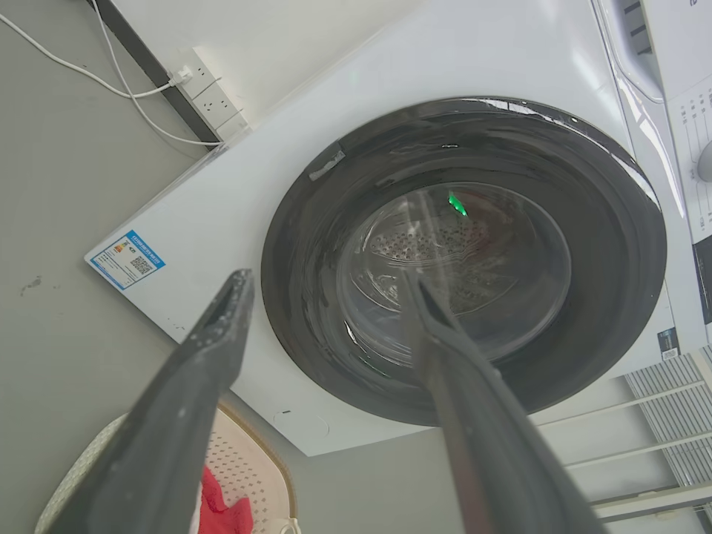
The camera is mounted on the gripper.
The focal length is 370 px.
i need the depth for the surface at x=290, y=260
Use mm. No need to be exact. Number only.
470
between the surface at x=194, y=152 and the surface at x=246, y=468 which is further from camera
surface at x=194, y=152
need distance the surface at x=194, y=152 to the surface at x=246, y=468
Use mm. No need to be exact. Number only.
814
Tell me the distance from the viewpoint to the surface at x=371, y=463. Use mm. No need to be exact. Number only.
1069
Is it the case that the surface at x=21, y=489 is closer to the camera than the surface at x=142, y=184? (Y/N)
Y.
